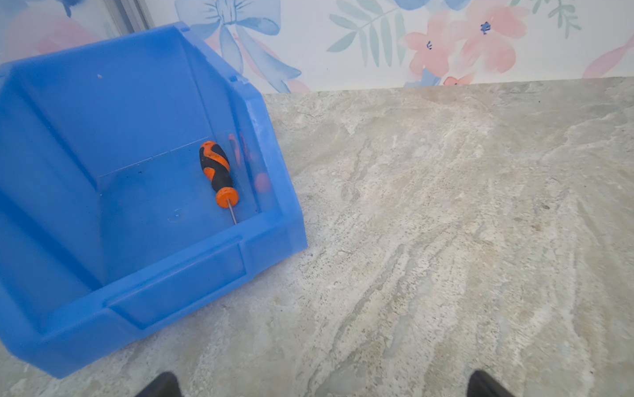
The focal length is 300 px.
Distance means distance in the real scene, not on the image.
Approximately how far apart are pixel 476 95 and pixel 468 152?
122 mm

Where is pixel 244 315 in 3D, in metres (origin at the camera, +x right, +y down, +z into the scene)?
(-0.050, 0.076, 0.204)

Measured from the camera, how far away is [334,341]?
0.184 meters

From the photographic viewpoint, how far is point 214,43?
437 mm

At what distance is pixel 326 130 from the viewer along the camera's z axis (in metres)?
0.361

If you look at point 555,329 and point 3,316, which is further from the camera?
point 555,329

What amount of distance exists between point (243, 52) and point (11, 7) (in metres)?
0.233

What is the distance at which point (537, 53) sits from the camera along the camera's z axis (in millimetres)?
391

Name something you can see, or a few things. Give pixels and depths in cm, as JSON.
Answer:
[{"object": "bin", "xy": [43, 335], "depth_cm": 14.2}]

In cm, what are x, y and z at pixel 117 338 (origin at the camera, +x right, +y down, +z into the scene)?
(-11.1, 7.3, 16.4)

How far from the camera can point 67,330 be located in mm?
145

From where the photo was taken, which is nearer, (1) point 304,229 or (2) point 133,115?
(1) point 304,229

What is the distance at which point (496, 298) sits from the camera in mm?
192

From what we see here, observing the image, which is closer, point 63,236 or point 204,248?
point 204,248

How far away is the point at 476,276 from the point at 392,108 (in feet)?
0.775

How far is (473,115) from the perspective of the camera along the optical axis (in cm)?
35.0

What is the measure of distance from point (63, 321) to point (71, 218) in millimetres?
109

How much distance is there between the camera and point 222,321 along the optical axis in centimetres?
20.2
